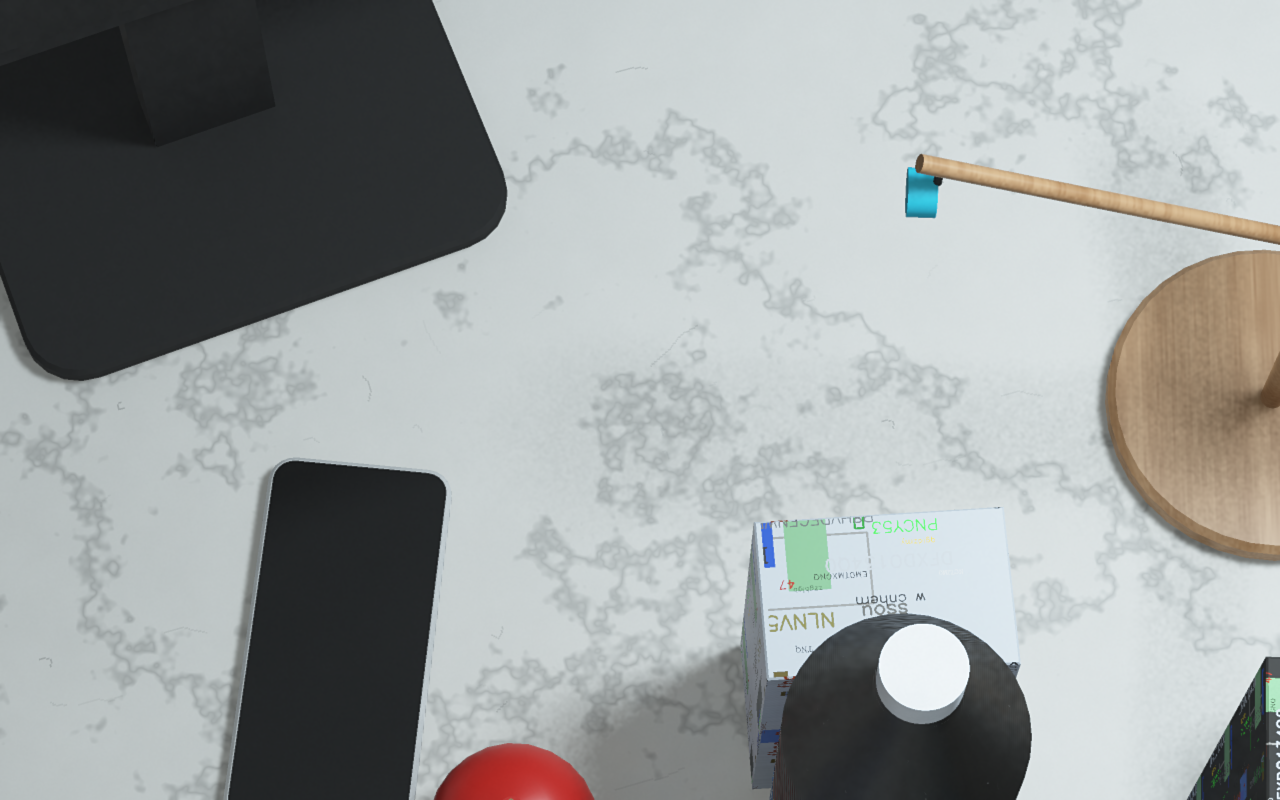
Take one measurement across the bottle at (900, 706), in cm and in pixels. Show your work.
True size ≈ 8.4 cm
Edge pixels: (784, 706), (1026, 706)
Size in pixels = 1026 - 784 = 242 px
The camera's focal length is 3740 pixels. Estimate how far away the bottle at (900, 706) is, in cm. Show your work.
Distance = focal length * true size / size in pixels = 3740 * 8.4 / 242 = 129.8 cm
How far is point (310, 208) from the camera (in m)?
1.625
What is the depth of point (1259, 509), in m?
1.574
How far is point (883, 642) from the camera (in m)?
1.282
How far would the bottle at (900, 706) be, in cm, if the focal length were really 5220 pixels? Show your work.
Distance = focal length * true size / size in pixels = 5220 * 8.4 / 242 = 181.2 cm
